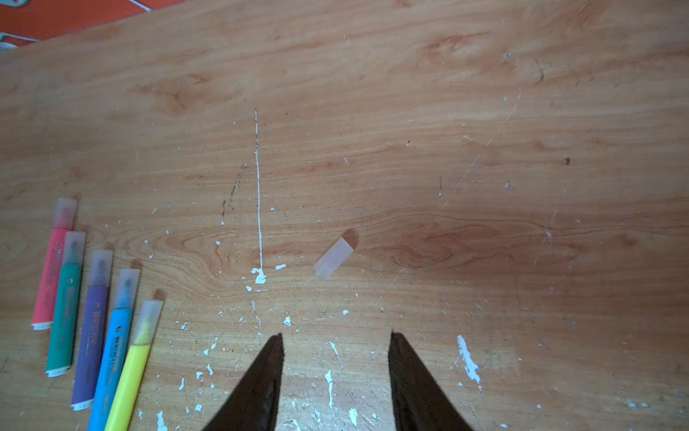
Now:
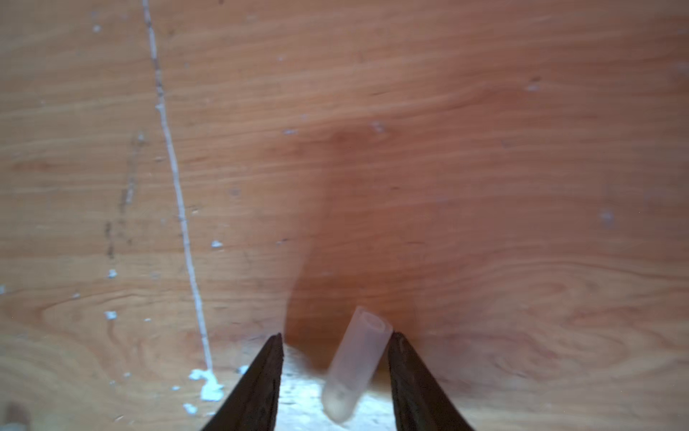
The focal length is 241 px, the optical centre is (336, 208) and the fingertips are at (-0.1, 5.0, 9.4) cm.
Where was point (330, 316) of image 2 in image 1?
[320, 240]
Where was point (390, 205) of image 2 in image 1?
[349, 191]
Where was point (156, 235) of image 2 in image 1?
[246, 205]
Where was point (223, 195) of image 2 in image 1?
[277, 188]
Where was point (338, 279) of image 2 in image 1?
[325, 223]
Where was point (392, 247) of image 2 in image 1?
[349, 209]
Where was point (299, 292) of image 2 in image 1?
[307, 230]
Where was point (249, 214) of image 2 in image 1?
[288, 196]
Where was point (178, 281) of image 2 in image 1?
[252, 225]
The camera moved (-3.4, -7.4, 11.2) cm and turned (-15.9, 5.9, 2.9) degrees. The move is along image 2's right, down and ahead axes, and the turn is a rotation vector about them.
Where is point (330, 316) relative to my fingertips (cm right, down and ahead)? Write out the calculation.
In image 1: (320, 240)
Lens distortion: small
With the camera's turn undone = (320, 240) rotated by (15.9, -5.9, -2.9) degrees = (295, 174)
Parallax in y = 174 - 316 = -142 px
Pixels from centre = 174 - 208 = -34 px
Depth = (focal length * move down - pixels from centre * move ahead) / parallax = (241 * (-7.4) - (-34) * 11.2) / (-142) = (-1783.4 - (-380.8)) / (-142) = -1402.6 / (-142) = 9.9 cm
Right of the camera: about -0.2 cm
Down from the camera: about 4.1 cm
Offset = (right, down, depth) - fingertips = (-0.2, 4.1, 9.9) - (-0.1, 5.0, 9.4) = (-0.1, -0.9, 0.5) cm
Between the fingers? maybe
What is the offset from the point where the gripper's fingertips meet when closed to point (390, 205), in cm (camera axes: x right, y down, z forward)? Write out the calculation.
In image 1: (349, 191)
Lens distortion: small
With the camera's turn undone = (349, 191) rotated by (15.9, -5.9, -2.9) degrees = (321, 121)
Parallax in y = 121 - 205 = -84 px
Pixels from centre = 121 - 208 = -87 px
Depth = (focal length * move down - pixels from centre * move ahead) / parallax = (241 * (-7.4) - (-87) * 11.2) / (-84) = (-1783.4 - (-974.4)) / (-84) = -809 / (-84) = 9.6 cm
Right of the camera = (x - centre x) * depth / focal length = (390 - 336) * 9.6 / 241 = 2.2 cm
Down from the camera = (y - centre y) * depth / focal length = (205 - 208) * 9.6 / 241 = -0.1 cm
Offset = (right, down, depth) - fingertips = (2.2, -0.1, 9.6) - (-0.1, 5.0, 9.4) = (2.3, -5.1, 0.2) cm
Between the fingers? no
